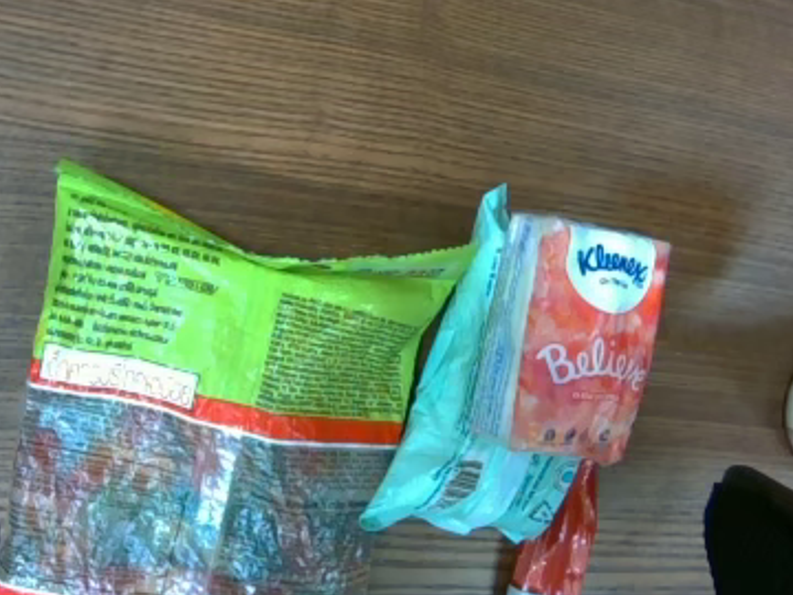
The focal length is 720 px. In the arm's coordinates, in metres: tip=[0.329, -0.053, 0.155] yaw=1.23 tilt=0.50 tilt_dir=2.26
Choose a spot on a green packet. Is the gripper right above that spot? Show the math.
Green packet: pixel (223, 362)
Spot straight below the gripper: (235, 344)
Offset right in the picture ≈ -0.004 m
Offset up in the picture ≈ -0.006 m
Picture right, in the arm's axes = (cos(yaw), sin(yaw)) = (cos(1.23), sin(1.23)) = (0.334, 0.942)
Picture up, in the arm's axes = (-sin(yaw), cos(yaw)) = (-0.942, 0.334)
Move = offset right · picture right + offset up · picture up = -0.004 · (0.334, 0.942) + (-0.006) · (-0.942, 0.334) = (0.004, -0.006) m
Goal = tip + move = (0.329, -0.053) + (0.004, -0.006) = (0.333, -0.059) m
Length of the move = √(0.004² + (-0.006)²) = 0.007 m
Lined up (within 0.02 m)? 0.007 < 0.02, so yes
